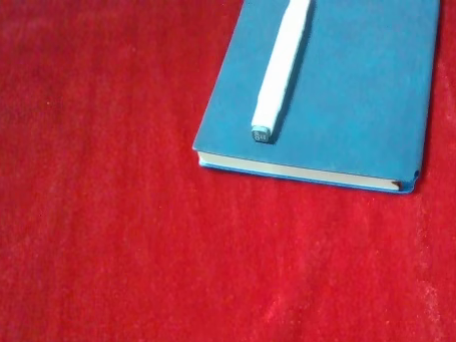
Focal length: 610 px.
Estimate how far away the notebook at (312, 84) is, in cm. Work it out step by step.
Physical size ≈ 15.6 cm
Edges: (220, 73), (429, 98)
Apparent size = √((429 − 220)² + (98 − 73)²) = 210 px
Depth = focal length × physical size ÷ apparent size = 610 × 15.6 ÷ 210 = 45.3 cm
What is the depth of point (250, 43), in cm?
47.5
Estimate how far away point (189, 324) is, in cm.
37.4
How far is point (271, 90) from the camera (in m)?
0.434
